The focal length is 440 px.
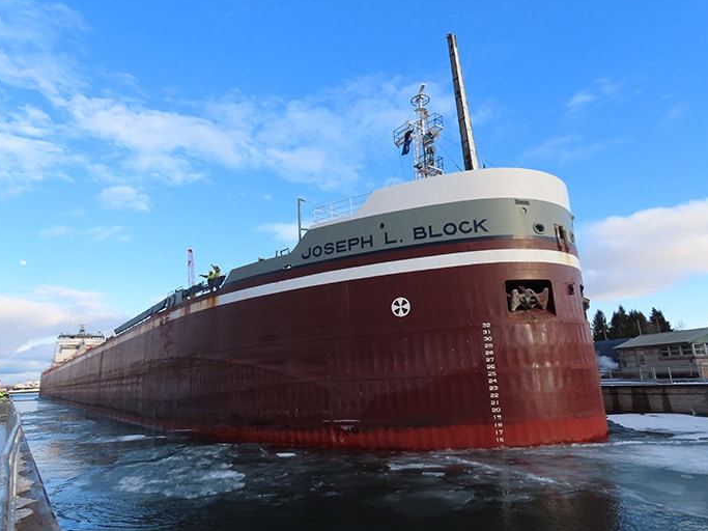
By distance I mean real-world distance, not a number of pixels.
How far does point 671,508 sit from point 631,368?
29.5m

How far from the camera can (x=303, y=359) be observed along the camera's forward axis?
40.9 ft

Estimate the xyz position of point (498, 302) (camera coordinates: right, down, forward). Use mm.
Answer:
(3614, 930, 10938)

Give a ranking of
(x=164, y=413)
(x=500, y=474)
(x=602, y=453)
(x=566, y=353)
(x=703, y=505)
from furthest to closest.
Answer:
(x=164, y=413) → (x=566, y=353) → (x=602, y=453) → (x=500, y=474) → (x=703, y=505)

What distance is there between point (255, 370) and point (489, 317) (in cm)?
721

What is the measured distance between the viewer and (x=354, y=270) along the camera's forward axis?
12.1 meters

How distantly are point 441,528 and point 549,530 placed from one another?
4.35ft

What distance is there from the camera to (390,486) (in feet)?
24.9

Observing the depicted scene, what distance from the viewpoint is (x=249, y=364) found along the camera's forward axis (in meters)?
13.8

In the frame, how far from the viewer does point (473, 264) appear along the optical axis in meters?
11.1

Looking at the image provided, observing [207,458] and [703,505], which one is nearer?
[703,505]

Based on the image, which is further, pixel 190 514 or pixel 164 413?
pixel 164 413

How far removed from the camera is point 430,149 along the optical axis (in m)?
16.7

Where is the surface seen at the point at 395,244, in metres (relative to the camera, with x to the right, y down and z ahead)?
(1.12, -0.56, 11.75)

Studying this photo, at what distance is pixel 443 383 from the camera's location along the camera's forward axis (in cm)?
1067

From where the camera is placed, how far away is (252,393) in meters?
13.5

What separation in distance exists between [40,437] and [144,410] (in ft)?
12.8

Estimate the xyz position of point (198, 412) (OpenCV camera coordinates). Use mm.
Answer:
(-5532, 5230, 15558)

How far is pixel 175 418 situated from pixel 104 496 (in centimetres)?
909

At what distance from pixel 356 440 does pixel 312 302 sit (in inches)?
153

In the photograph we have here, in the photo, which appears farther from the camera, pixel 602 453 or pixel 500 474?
pixel 602 453

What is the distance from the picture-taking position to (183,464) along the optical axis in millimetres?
10694

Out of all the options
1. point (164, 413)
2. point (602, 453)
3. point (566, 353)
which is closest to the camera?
point (602, 453)
